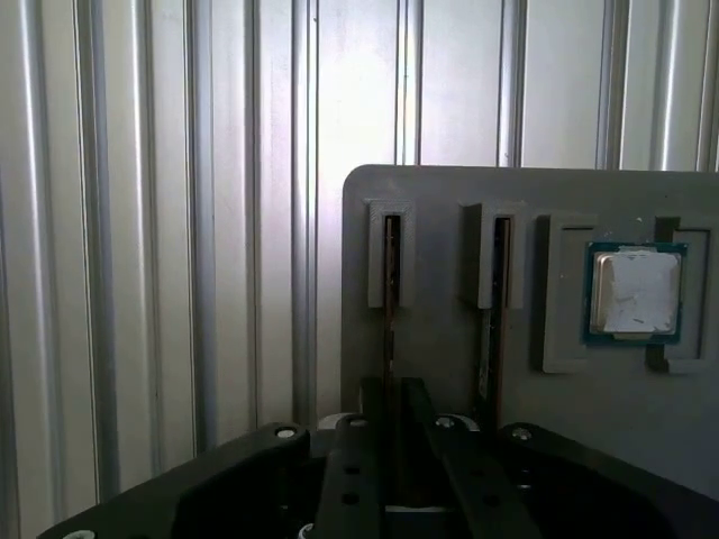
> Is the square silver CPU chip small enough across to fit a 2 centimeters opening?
no
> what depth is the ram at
15.3 centimeters
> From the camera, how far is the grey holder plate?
16.1 centimeters
